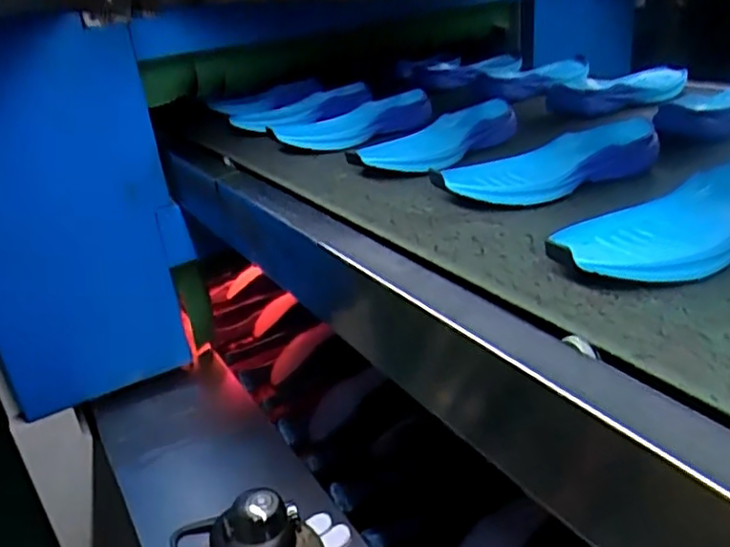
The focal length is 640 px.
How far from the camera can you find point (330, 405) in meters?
1.12

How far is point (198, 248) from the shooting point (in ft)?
3.59

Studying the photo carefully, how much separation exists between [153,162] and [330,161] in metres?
0.31

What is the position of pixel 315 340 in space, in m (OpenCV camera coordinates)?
(-0.092, 0.125, 1.197)

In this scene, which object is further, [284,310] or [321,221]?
[284,310]

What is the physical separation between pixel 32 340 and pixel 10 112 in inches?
24.52

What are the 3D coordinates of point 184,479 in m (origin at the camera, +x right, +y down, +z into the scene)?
(-0.270, 0.309, 0.966)

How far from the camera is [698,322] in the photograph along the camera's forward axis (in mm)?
433

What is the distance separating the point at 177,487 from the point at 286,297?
20.32 inches

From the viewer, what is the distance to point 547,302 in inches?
18.89

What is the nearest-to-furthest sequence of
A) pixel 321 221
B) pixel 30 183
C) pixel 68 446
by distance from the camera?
pixel 321 221 → pixel 68 446 → pixel 30 183

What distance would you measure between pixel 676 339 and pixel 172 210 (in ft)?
2.71

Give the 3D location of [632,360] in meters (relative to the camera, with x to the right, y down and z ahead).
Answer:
(0.168, 0.055, 0.406)

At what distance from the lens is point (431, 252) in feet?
1.94

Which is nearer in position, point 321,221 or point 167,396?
point 321,221

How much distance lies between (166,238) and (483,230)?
0.64 meters

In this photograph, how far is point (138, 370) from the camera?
4.603ft

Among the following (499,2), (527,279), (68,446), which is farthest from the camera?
(499,2)

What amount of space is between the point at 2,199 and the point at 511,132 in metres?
0.92

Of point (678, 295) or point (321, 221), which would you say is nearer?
point (678, 295)

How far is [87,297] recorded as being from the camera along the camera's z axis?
4.331ft

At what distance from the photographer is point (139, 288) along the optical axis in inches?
49.99

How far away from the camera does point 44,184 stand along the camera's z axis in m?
1.16
